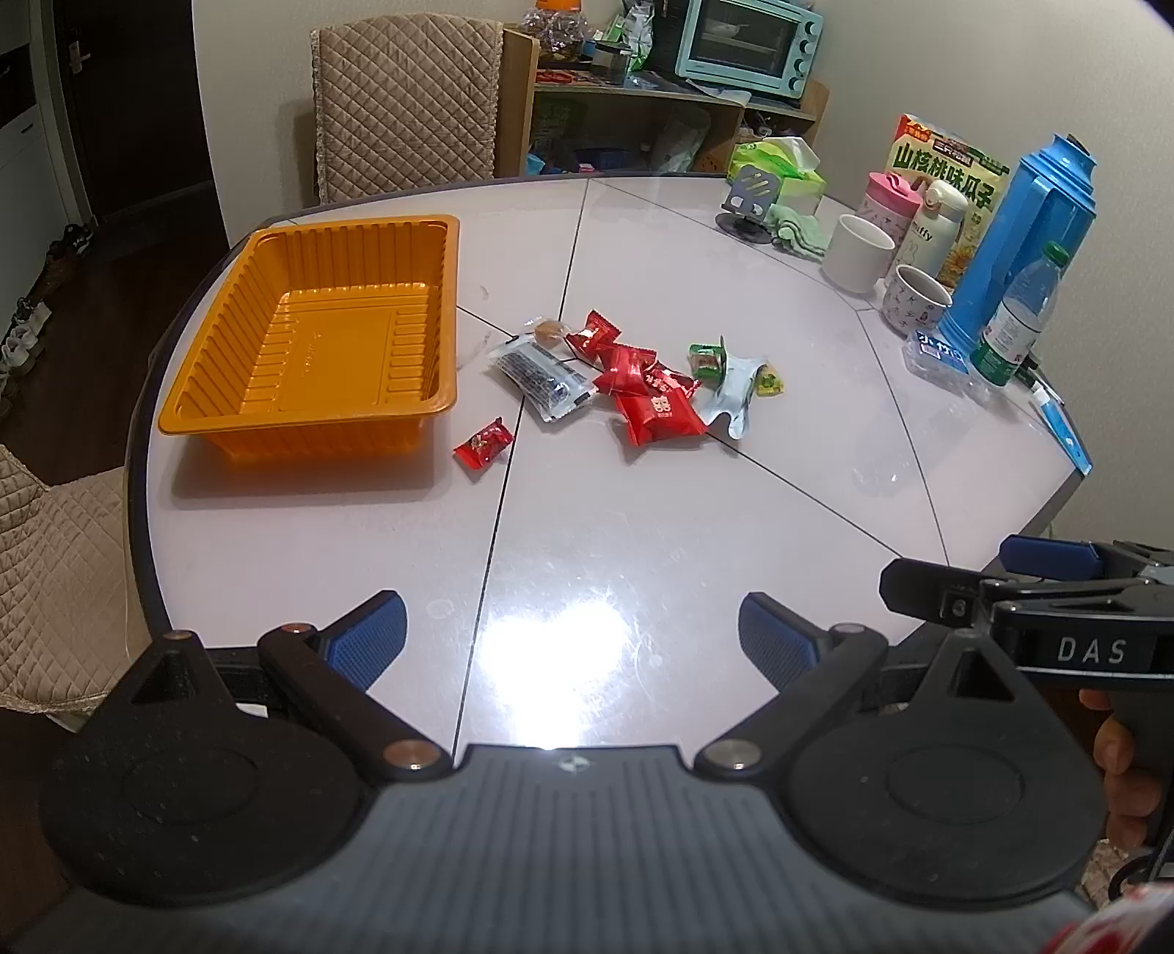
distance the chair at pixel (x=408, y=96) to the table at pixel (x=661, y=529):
1165 millimetres
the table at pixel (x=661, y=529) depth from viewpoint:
385 millimetres
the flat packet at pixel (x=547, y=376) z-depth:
430 millimetres
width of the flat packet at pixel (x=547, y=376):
42 millimetres
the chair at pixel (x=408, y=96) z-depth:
1003 millimetres
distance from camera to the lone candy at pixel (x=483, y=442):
390 millimetres
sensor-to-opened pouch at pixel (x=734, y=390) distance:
452 millimetres
